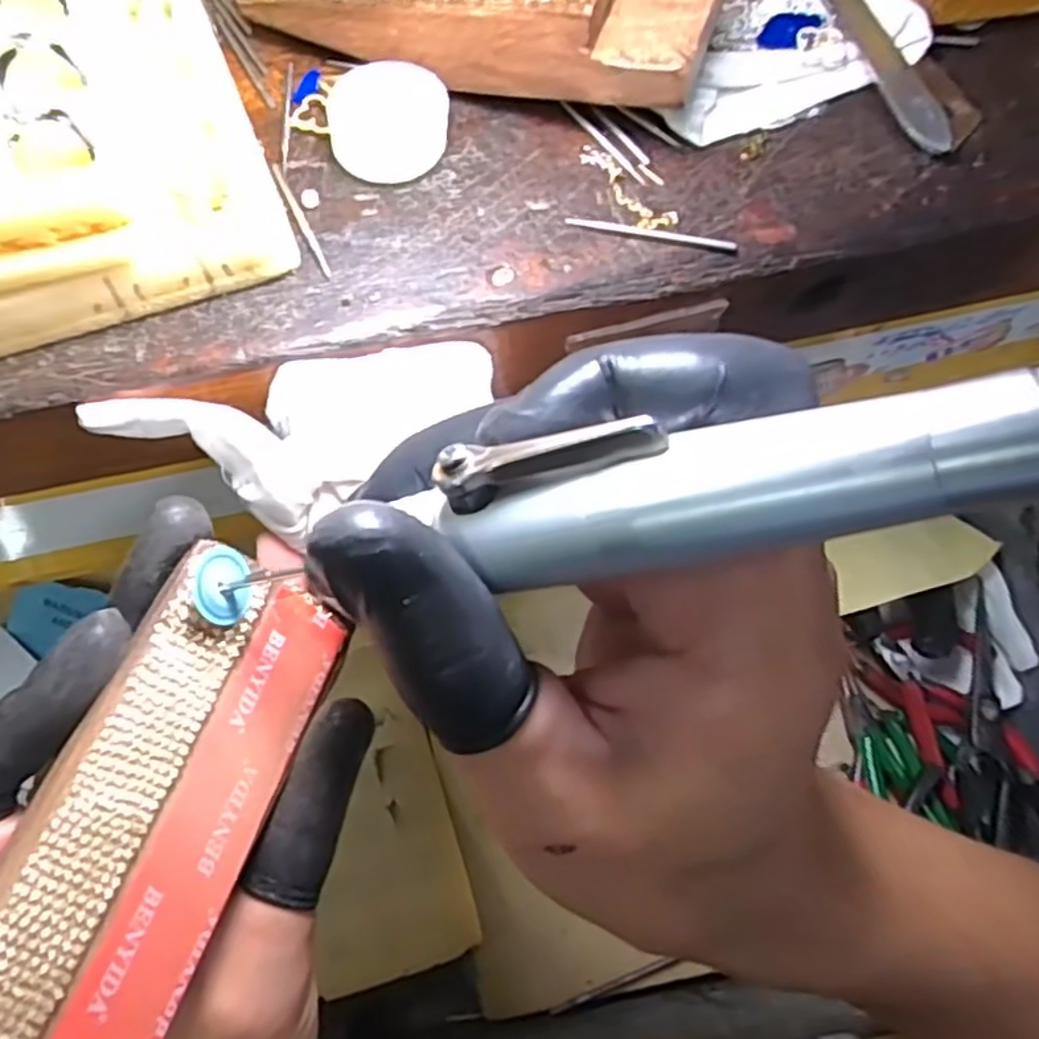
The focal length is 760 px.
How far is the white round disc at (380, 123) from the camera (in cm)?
21.1
